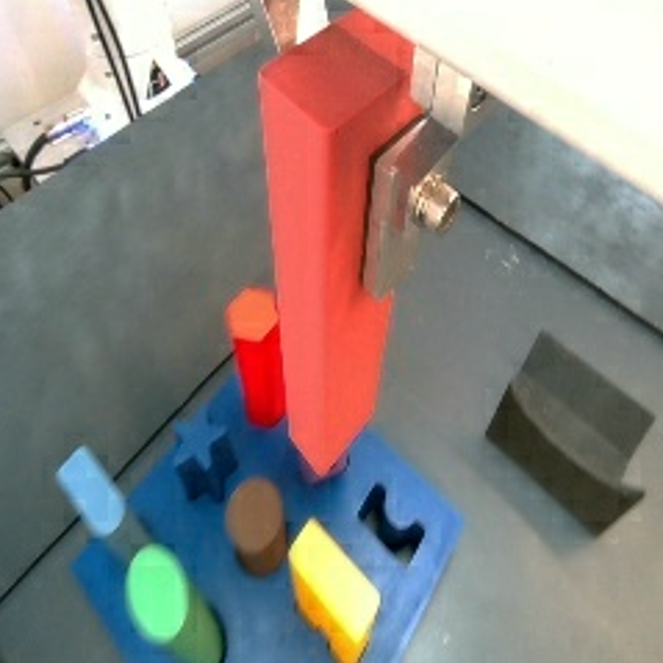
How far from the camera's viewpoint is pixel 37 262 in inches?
14.81

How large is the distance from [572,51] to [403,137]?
0.058 meters

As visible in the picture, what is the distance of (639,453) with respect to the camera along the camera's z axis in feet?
1.474

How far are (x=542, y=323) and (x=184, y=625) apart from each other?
46.0 cm

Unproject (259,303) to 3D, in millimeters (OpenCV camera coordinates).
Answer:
(-56, -16, 336)

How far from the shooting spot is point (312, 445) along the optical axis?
0.697 ft

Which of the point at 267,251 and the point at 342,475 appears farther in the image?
the point at 267,251

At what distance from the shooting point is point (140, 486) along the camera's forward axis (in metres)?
0.372

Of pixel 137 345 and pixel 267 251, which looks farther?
pixel 267 251

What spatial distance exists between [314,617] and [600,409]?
336 mm

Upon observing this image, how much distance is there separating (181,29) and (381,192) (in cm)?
95.7

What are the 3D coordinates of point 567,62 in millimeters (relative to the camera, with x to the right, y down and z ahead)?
(37, -32, 68)

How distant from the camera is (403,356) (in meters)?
0.500

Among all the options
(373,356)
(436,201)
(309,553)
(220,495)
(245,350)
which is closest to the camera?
(436,201)

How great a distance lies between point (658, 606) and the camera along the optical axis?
1.258ft

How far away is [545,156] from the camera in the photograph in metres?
0.566

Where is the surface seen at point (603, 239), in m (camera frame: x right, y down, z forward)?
(0.335, -0.085, 0.537)

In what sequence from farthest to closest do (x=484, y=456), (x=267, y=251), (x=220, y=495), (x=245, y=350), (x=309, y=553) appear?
(x=267, y=251), (x=484, y=456), (x=220, y=495), (x=245, y=350), (x=309, y=553)

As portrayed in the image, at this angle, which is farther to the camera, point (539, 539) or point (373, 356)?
point (539, 539)

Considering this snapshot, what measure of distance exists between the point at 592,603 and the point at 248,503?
308 millimetres

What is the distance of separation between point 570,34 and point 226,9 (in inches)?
40.60

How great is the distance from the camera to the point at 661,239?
50.9 cm

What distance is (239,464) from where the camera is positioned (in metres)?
0.384
